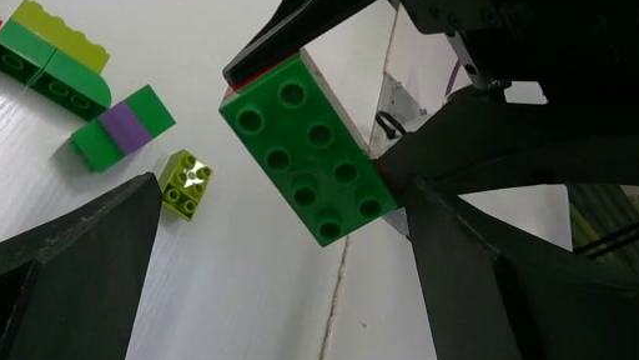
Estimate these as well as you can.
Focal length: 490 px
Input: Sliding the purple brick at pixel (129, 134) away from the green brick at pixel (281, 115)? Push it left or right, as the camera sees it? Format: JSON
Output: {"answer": "left"}
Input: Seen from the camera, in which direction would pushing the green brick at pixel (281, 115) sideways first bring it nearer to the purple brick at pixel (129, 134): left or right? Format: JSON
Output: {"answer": "left"}
